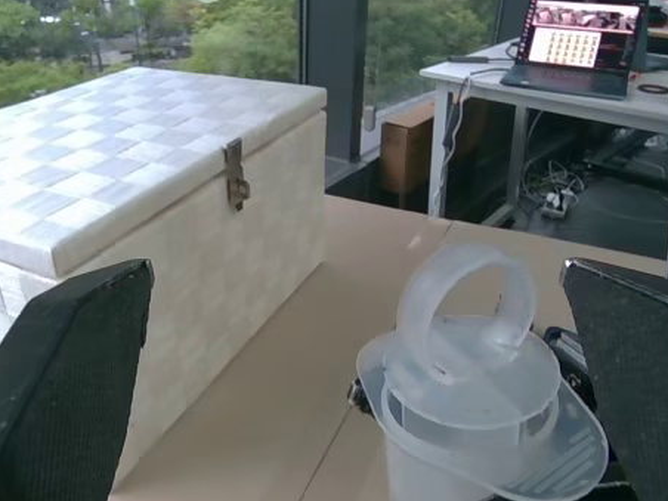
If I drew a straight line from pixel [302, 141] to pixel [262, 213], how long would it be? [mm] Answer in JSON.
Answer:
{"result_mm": 73}
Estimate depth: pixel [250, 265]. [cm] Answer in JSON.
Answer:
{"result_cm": 42.9}
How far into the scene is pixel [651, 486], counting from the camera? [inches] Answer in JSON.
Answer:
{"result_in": 3.1}
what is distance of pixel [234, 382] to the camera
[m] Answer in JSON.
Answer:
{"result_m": 0.416}
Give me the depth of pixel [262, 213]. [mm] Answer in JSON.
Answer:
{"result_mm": 427}
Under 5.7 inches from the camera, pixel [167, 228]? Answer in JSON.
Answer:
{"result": false}
